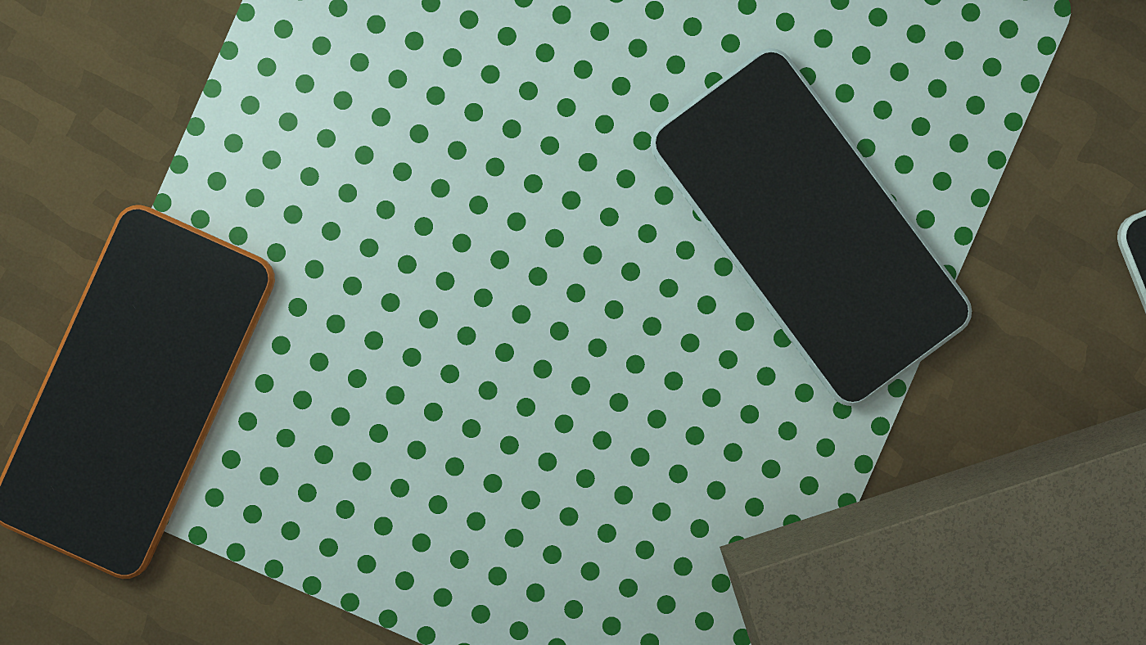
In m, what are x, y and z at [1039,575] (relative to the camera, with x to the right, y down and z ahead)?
(0.187, 0.101, 0.702)

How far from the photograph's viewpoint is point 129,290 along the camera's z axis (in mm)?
784

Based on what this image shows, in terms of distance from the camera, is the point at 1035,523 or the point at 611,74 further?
the point at 611,74

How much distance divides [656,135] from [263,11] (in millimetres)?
186

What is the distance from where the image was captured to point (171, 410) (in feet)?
2.57

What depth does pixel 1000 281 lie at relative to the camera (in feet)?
2.60

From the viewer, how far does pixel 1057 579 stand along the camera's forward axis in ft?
2.30

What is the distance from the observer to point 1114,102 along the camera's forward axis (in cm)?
79.4

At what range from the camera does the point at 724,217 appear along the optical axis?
2.573 feet

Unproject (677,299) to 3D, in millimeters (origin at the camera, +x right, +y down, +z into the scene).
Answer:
(47, -10, 792)

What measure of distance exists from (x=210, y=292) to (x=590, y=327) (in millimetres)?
171

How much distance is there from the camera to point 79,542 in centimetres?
78.4

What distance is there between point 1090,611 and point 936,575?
6.4 centimetres

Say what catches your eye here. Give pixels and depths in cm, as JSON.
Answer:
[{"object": "phone", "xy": [133, 391], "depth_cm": 78.4}]

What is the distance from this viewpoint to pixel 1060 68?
0.79m

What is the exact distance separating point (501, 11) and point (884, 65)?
0.573ft

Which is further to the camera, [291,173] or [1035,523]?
[291,173]
